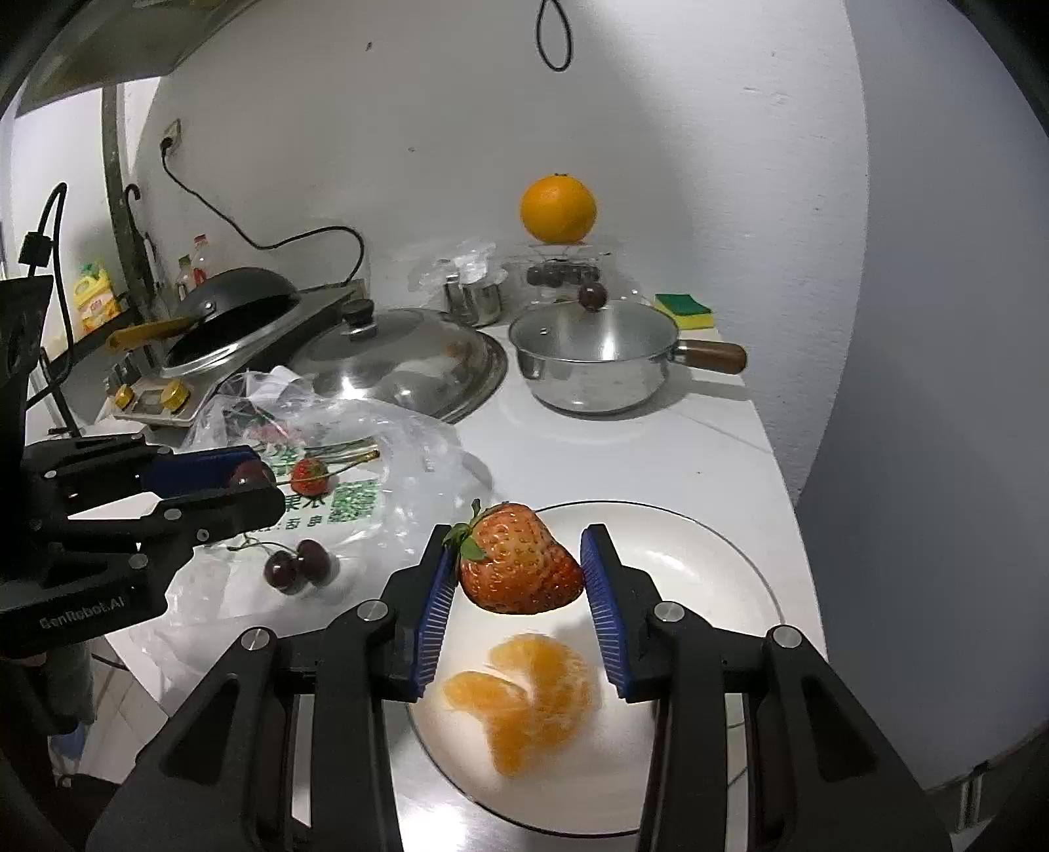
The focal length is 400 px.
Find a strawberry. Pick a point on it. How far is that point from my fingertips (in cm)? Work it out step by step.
Where the fingertips would meet: at (521, 539), depth ≈ 12.9 cm
Strawberry: at (517, 567), depth ≈ 10.2 cm
Forward = object depth - fingertip depth = 10.2 - 12.9 = -2.7 cm
Right of the fingertips ≈ -0.1 cm
Down from the fingertips ≈ 0.0 cm
Straight-line distance = √(forward² + right² + down²) = √((-2.7)² + (-0.1)² + 0.0²) = 2.7 cm
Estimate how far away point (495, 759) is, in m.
0.13
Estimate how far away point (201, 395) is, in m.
0.36
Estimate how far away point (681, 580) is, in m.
0.21
